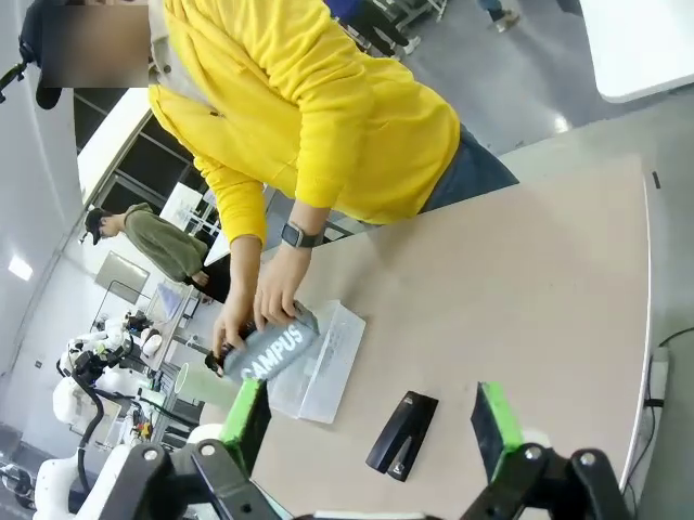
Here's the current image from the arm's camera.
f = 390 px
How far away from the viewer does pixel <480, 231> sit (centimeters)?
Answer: 58.6
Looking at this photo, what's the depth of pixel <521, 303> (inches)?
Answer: 18.2
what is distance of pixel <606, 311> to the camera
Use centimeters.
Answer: 35.9
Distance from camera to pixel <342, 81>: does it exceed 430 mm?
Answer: yes
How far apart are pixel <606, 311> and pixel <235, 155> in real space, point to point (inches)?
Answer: 27.6
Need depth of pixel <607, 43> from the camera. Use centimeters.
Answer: 51.3
